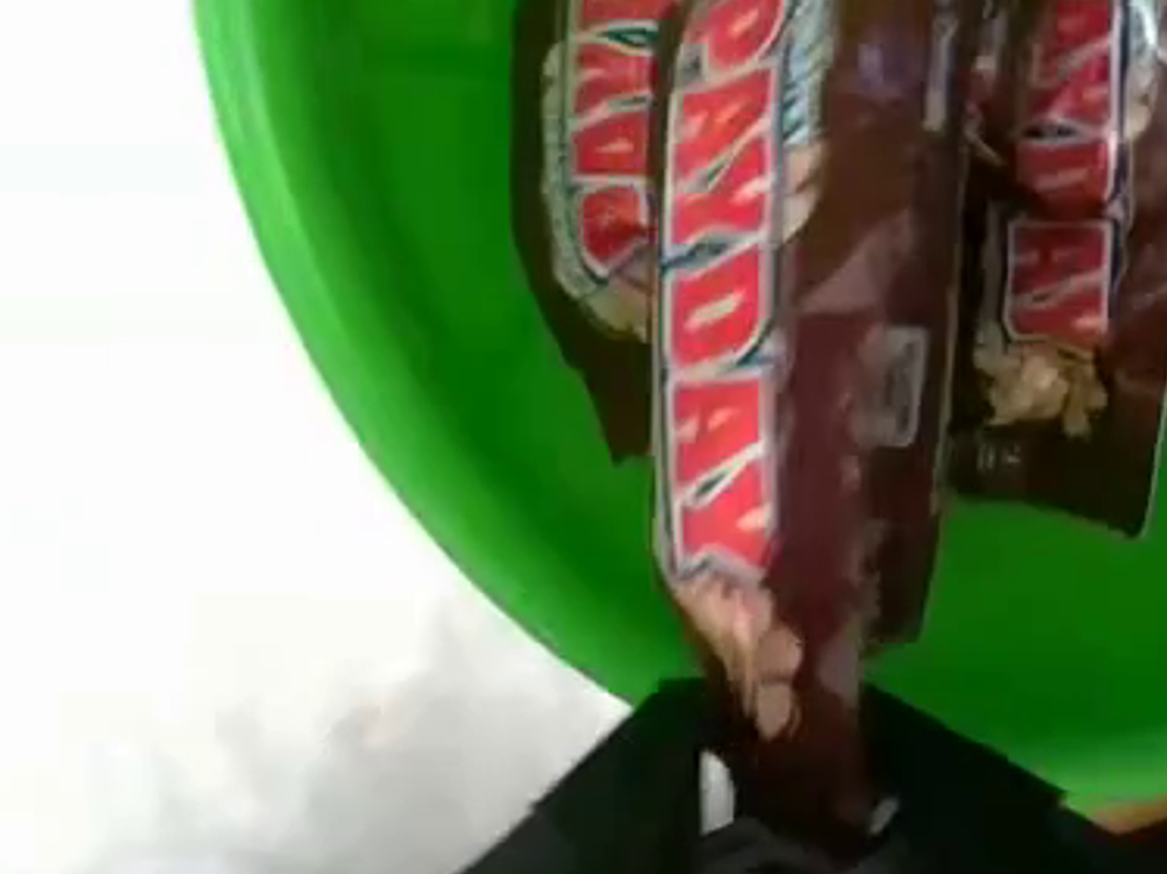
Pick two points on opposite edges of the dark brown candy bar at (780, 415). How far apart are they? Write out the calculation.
True span ≈ 2.3 cm
Edges: (657, 407), (938, 427)
Apparent span = √((938 − 657)² + (427 − 407)²) = 282 px
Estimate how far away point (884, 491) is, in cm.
8.0
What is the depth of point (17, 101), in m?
0.20
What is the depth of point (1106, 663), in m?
0.12
